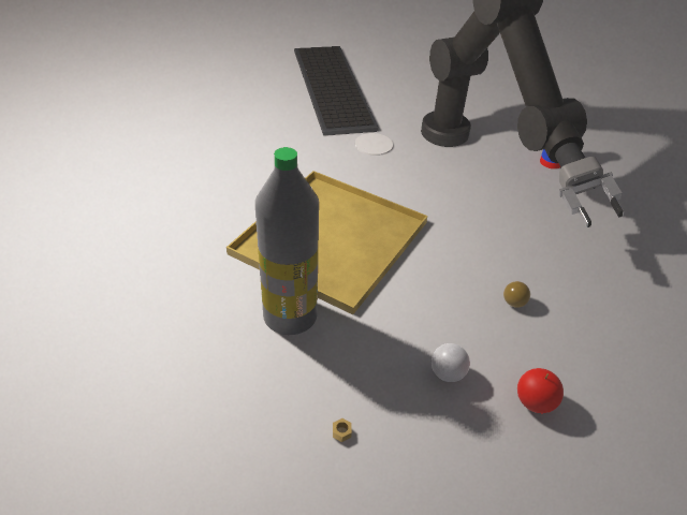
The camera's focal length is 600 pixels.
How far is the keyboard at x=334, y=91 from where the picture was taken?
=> 150.0 centimeters
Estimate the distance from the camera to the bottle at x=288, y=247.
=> 82.7 centimeters
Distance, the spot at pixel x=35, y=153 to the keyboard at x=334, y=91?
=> 69.2 centimeters
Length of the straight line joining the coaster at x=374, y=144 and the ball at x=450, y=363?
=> 64.4 centimeters
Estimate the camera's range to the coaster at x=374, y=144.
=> 135.9 centimeters
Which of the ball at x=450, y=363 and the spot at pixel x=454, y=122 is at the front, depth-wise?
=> the ball at x=450, y=363
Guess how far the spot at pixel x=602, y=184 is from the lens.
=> 103.7 centimeters
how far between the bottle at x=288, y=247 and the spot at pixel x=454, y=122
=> 68.1 centimeters
